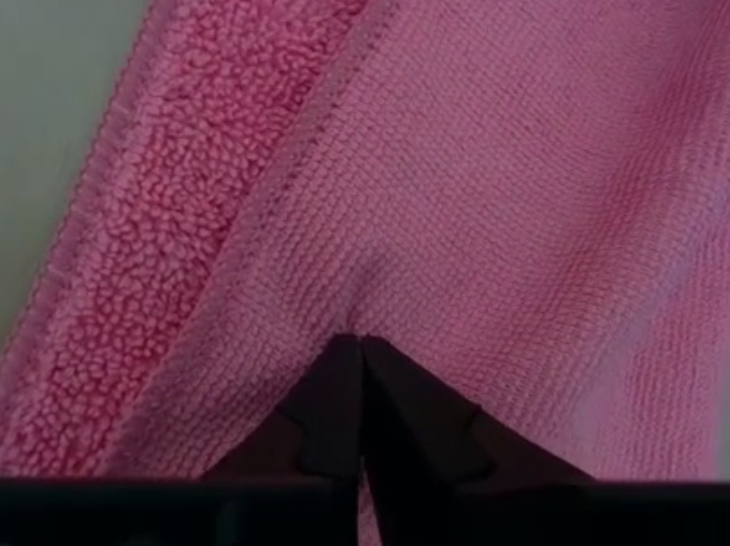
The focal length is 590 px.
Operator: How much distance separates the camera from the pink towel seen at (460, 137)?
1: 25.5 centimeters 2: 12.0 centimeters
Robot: 2
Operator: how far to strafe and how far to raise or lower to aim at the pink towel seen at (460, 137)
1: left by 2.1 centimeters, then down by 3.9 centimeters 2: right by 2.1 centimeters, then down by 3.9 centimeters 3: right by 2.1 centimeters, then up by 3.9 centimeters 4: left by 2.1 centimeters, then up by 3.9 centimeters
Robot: 3
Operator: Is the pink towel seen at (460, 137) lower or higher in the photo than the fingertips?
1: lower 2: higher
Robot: 2
